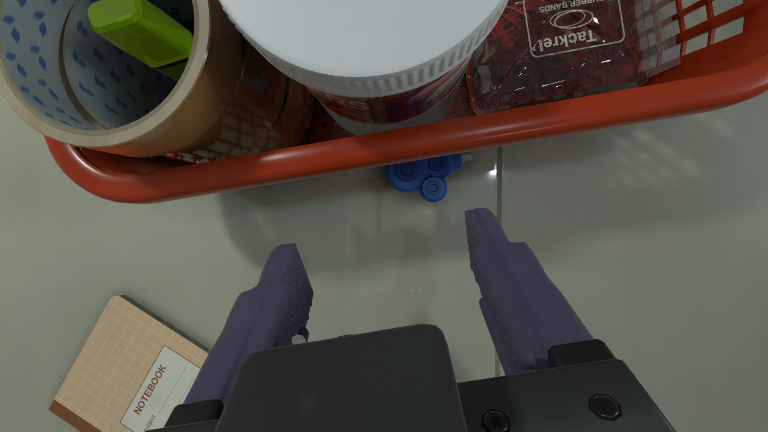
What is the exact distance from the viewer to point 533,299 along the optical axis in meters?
0.096

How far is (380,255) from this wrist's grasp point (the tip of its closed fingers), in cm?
9.4

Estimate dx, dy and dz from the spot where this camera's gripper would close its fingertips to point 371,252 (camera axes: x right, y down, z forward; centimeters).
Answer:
(-0.9, 0.9, 9.4)

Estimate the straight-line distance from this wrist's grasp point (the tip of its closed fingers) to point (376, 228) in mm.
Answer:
94

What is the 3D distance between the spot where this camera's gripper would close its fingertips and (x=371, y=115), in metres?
0.066

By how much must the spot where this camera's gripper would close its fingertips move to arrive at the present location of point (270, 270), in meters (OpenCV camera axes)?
(-0.043, 0.004, -0.021)

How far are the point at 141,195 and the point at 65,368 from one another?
0.202 m

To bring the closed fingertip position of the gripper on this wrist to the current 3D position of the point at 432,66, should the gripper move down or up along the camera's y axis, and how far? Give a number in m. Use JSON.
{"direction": "up", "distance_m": 0.063}

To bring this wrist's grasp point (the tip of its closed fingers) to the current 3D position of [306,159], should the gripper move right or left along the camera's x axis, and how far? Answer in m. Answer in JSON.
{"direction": "left", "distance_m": 0.034}

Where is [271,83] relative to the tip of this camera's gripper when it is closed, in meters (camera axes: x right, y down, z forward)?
(-0.057, -0.083, 0.025)

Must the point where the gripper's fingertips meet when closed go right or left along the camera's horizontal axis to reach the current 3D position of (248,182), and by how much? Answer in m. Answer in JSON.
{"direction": "left", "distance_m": 0.061}

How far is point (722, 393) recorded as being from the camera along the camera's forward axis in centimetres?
23.5

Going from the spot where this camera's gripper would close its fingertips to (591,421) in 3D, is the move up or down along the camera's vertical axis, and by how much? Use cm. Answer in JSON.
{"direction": "down", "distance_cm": 1.6}

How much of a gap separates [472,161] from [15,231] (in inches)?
13.26

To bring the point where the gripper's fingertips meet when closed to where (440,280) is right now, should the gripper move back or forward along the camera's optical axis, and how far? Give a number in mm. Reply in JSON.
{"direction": "forward", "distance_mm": 90}

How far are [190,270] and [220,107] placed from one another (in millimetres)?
155

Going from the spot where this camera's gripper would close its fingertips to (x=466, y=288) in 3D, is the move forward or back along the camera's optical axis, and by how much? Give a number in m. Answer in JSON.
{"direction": "forward", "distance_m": 0.089}

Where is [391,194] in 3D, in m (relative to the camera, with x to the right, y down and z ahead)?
(0.005, -0.015, 0.249)

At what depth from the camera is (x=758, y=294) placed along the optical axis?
233 mm

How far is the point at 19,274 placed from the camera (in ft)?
0.888
